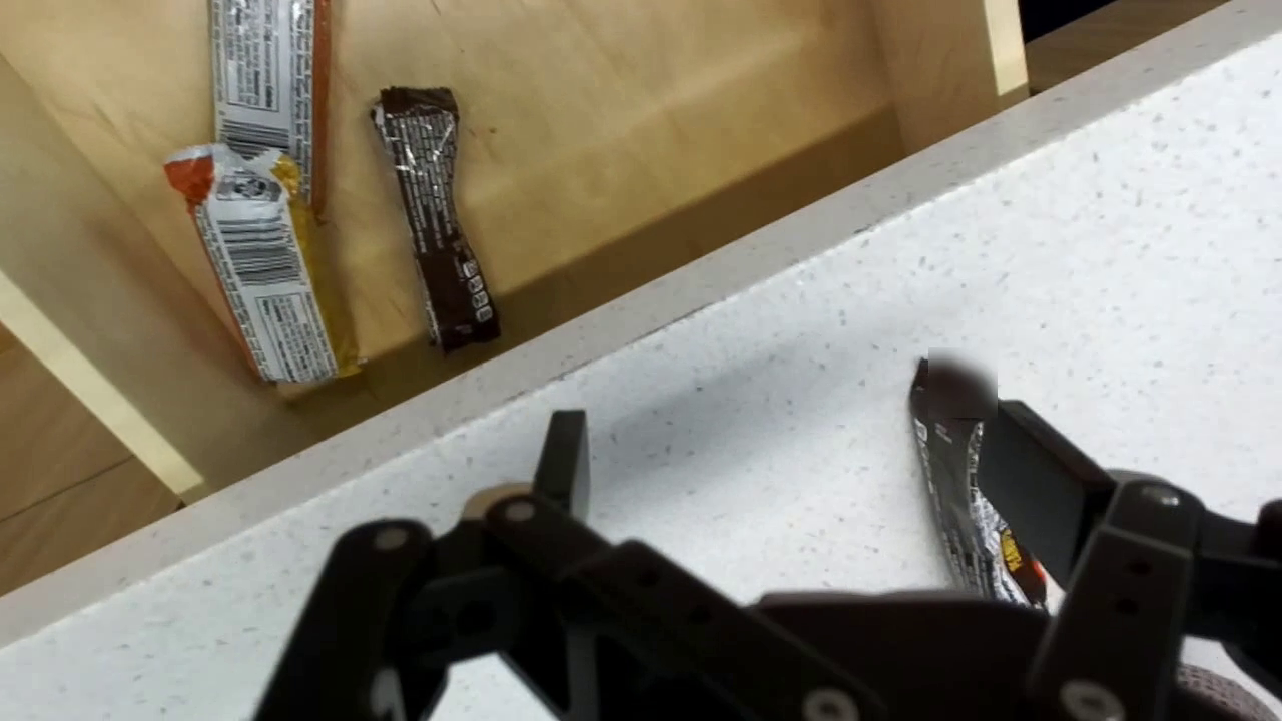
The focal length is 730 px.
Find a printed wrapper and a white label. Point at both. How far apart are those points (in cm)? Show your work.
Printed wrapper: pixel (251, 213), depth ≈ 28.2 cm
White label: pixel (282, 56), depth ≈ 28.4 cm
Gap in the image plane ≈ 6.2 cm
Depth gap = 28.4 - 28.2 = 0.2 cm
Straight-line distance = √(gap in the image plane² + depth gap²) = √(6.2² + 0.2²) = 6.2 cm
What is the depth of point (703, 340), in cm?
22.9
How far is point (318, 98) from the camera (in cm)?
29.8
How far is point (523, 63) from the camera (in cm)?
32.5
